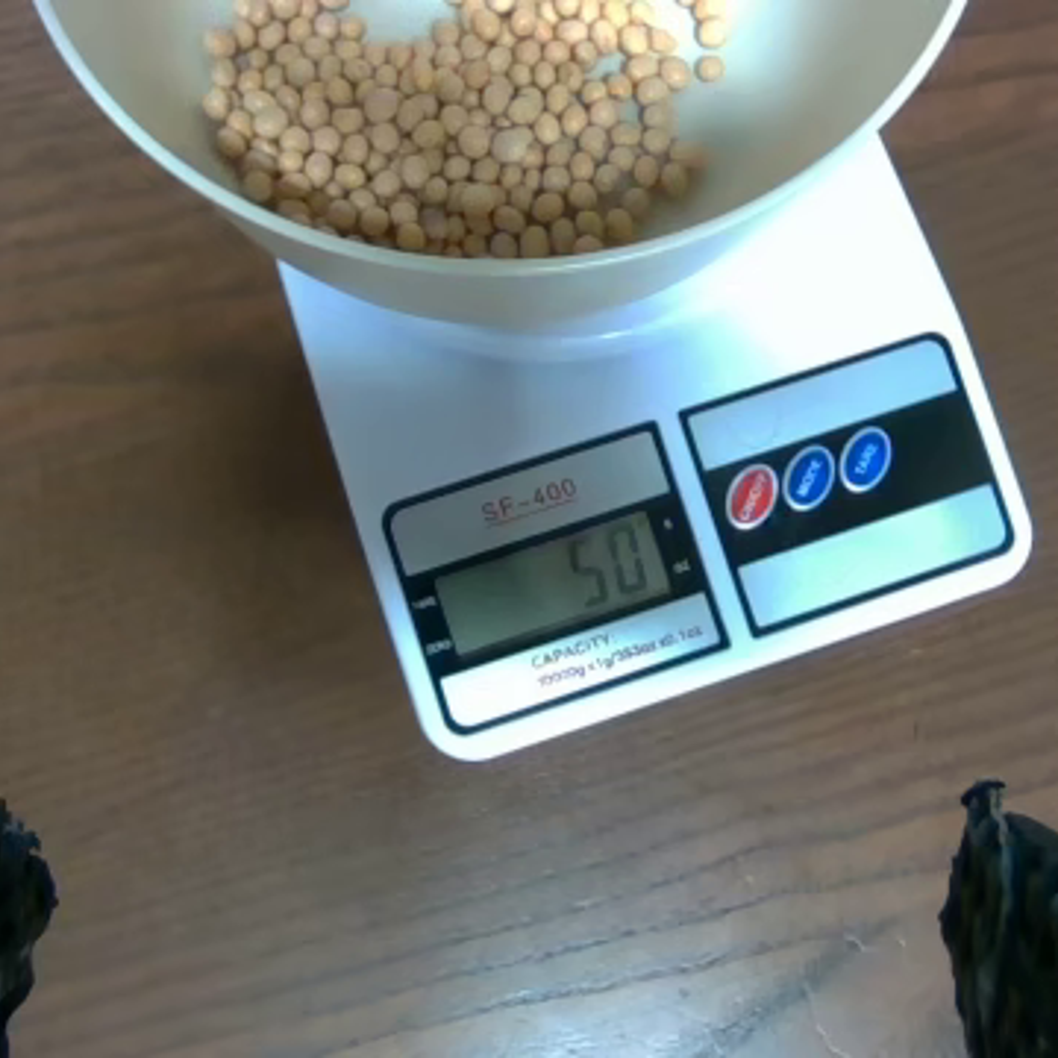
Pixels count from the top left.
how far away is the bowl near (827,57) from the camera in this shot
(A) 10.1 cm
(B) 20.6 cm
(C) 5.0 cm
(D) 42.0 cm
B

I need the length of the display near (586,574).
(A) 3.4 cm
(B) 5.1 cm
B

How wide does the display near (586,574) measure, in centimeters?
1.9 cm.

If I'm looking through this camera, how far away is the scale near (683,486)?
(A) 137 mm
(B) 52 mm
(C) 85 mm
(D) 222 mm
D

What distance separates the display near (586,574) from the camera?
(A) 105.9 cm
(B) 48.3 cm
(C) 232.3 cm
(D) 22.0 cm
D

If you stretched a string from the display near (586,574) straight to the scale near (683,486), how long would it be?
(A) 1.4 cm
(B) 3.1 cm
B

